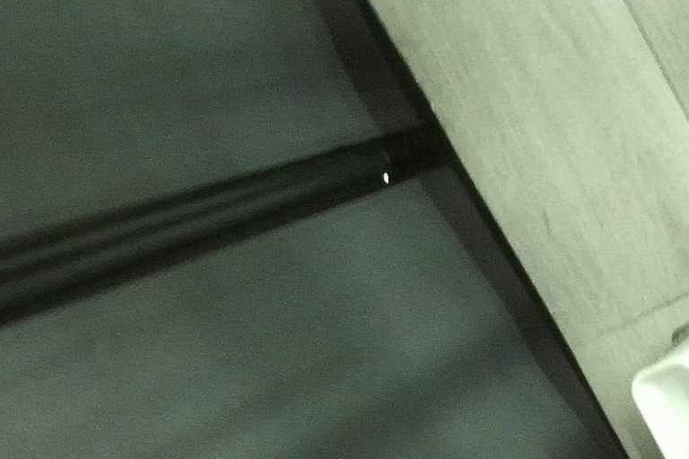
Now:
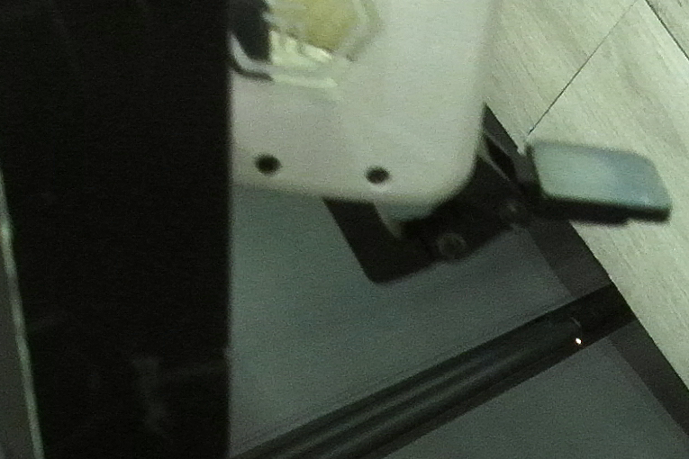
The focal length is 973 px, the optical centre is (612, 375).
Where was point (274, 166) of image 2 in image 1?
moved
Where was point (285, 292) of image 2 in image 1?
[33, 62]
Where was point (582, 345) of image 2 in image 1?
[388, 182]
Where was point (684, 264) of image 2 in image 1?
[517, 97]
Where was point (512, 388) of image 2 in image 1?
[309, 217]
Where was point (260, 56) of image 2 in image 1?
moved
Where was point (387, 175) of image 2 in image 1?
moved
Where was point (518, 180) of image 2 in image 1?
moved
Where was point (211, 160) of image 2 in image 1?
moved
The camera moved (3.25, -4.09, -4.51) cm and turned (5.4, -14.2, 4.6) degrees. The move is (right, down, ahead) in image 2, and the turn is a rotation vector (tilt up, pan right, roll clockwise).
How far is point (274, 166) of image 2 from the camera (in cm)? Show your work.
Match in image 1: it moved, so can't triangulate
Depth ≈ 24.2 cm
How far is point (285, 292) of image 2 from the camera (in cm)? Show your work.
Match in image 1: (33, 62)
Lens distortion: small
Without the rotation = (33, 62) rotated by (-5.4, 14.2, -4.6) degrees = (315, 220)
Parallax in y = 220 - 292 = -72 px
Pixels from centre = 220 - 375 = -155 px
Depth = (focal length · move down - pixels from centre · move ahead) / parallax = (973 · (-4.09) - (-155) · (-4.51)) / (-72) = (-3979.57 - 699.05) / (-72) = -4678.62 / (-72) = 65.0 cm
